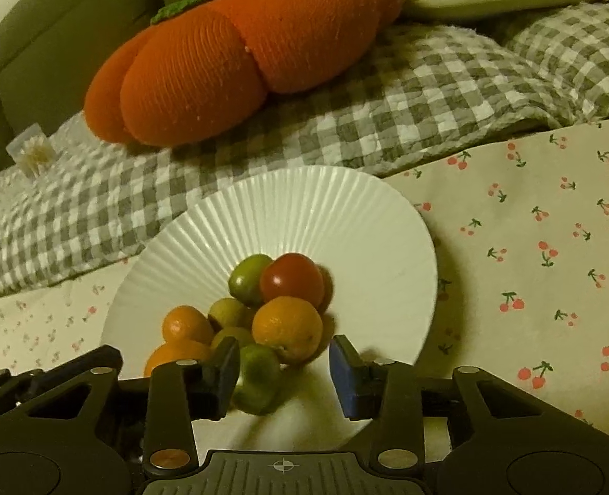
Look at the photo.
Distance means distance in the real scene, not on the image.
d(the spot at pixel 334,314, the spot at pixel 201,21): 25.3 centimeters
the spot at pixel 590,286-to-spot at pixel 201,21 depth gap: 10.5 centimeters
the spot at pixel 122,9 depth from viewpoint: 65.5 centimeters
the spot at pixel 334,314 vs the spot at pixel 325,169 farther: the spot at pixel 325,169
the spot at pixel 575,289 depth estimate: 17.2 centimeters
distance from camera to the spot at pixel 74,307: 33.6 centimeters
